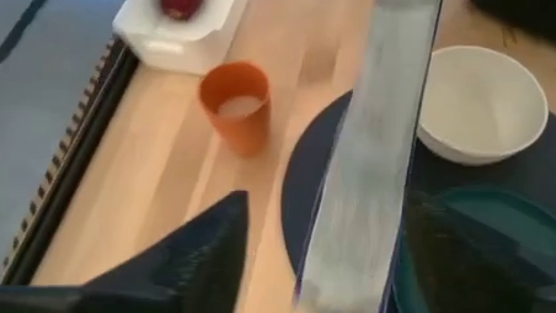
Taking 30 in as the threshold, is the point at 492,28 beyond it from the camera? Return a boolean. false
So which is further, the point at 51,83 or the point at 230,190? point at 51,83
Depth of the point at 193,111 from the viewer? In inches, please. 21.5
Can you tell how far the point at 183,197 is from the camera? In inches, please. 19.1
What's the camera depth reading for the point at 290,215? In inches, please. 18.2
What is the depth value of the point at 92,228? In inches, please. 18.8
